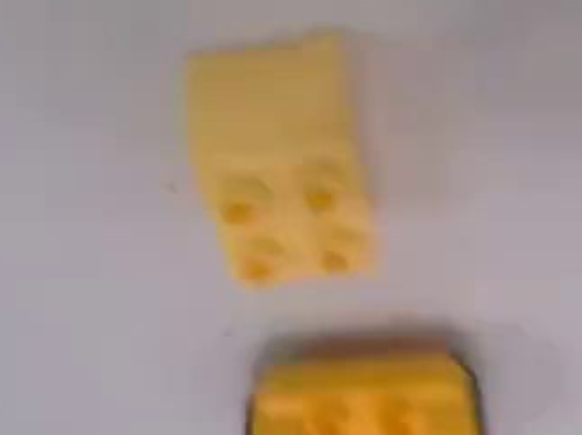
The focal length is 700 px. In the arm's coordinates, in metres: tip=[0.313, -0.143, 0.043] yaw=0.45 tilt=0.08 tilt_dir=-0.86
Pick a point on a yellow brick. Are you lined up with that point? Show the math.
Yellow brick: pixel (276, 153)
Spot straight below the gripper: (315, 162)
Error right in the picture ~ -0.008 m
Error up in the picture ~ 0.003 m
Picture right, in the arm's axes = (cos(yaw), sin(yaw)) = (cos(0.45), sin(0.45)) = (0.900, 0.435)
Picture up, in the arm's axes = (-sin(yaw), cos(yaw)) = (-0.435, 0.900)
Move = error right * picture right + error up * picture up = -0.008 * (0.900, 0.435) + 0.003 * (-0.435, 0.900) = (-0.009, -0.001) m
Goal = tip + move = (0.313, -0.143) + (-0.009, -0.001) = (0.304, -0.144) m
Distance to move = sqrt((-0.009)**2 + (-0.001)**2) = 0.009 m
Lined up (within 0.02 m)? 0.009 < 0.02, so yes
